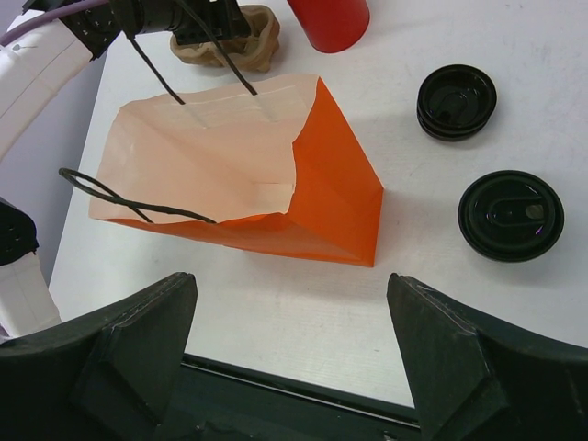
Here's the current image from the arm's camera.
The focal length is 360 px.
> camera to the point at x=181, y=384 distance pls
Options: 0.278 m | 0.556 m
0.556 m
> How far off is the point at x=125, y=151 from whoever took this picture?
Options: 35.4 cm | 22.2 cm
35.4 cm
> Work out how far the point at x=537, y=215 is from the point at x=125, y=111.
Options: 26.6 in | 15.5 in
15.5 in
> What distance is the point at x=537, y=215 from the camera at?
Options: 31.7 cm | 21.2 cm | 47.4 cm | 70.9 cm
31.7 cm
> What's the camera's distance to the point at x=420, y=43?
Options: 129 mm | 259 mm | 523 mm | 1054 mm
523 mm
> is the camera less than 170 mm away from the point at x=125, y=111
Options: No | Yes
No
